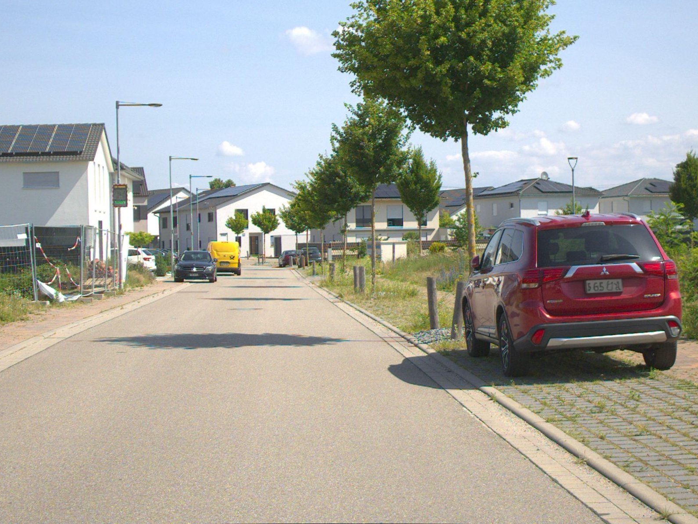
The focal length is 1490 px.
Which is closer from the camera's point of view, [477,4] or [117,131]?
[477,4]

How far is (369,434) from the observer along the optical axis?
1167 centimetres

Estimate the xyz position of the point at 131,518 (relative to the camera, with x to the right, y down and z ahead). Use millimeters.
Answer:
(-1193, 1391, 8169)

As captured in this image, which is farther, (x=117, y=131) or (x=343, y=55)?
(x=117, y=131)

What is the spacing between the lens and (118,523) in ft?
26.2

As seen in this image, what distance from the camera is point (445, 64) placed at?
20551 mm

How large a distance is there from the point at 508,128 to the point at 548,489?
13319mm

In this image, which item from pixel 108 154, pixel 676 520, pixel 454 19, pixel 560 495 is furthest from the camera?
pixel 108 154

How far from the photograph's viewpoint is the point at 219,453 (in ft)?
34.7

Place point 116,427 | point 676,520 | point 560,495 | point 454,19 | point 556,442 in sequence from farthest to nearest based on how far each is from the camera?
1. point 454,19
2. point 116,427
3. point 556,442
4. point 560,495
5. point 676,520

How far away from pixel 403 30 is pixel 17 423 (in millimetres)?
10385

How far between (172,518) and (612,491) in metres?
2.70

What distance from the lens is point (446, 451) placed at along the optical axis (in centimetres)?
1065

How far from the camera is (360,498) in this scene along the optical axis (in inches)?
346

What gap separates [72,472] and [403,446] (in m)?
2.51

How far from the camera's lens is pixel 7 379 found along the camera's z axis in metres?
16.1

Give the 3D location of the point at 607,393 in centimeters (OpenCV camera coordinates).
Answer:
(243, 122, 1406)

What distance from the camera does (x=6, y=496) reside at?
8779mm

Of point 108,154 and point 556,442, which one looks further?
point 108,154

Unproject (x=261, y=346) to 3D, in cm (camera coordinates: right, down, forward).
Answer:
(-123, 118, 2111)

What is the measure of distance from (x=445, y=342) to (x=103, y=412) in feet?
26.1

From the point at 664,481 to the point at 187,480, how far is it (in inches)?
116

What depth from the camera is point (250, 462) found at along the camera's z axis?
1020 cm
